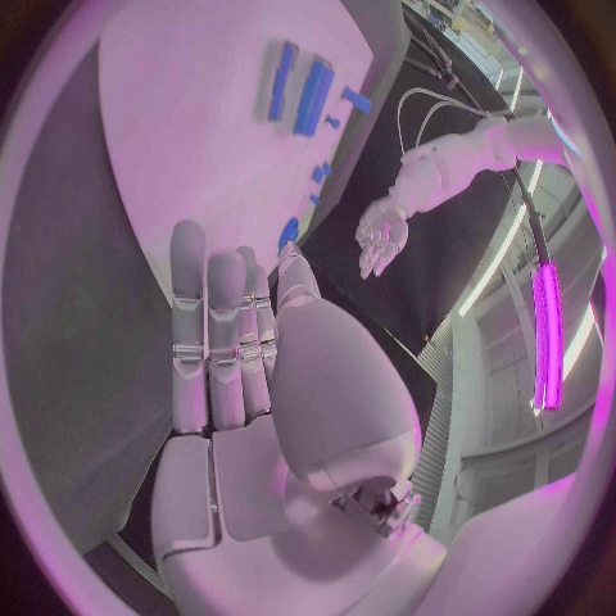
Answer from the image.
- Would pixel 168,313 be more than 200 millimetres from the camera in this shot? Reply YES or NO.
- NO
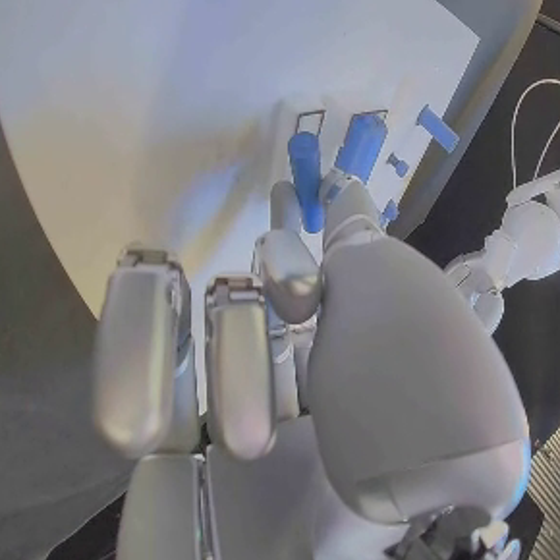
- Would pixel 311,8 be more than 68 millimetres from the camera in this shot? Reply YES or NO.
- YES
